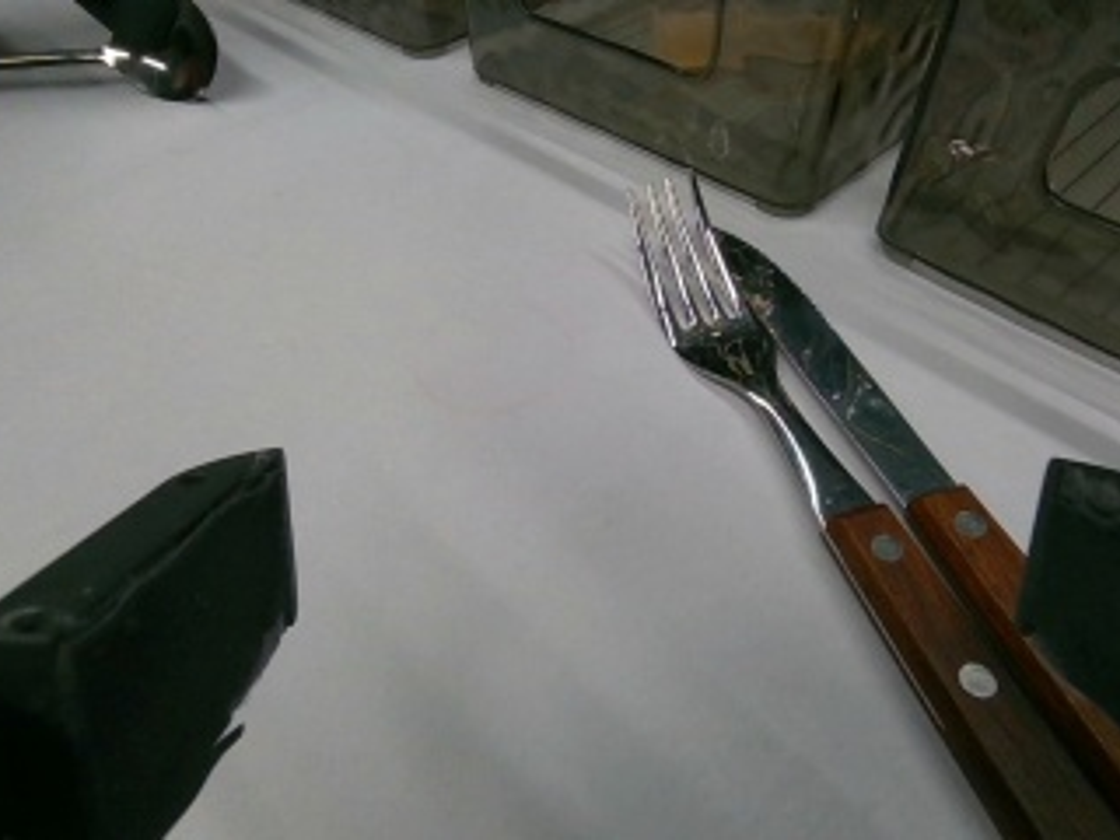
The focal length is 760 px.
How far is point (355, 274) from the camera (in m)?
0.214
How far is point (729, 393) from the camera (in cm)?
17.8
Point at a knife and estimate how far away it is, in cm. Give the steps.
Location: (978, 551)
Edges: (931, 552), (987, 511)
Apparent size = sqrt((987 - 931)^2 + (552 - 511)^2) = 69 px
Real size ≈ 1.3 cm
Distance = focal length * real size / apparent size = 760 * 1.3 / 69 = 14.3 cm
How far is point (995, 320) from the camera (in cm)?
19.2
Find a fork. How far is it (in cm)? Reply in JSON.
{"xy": [1037, 796], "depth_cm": 11.1}
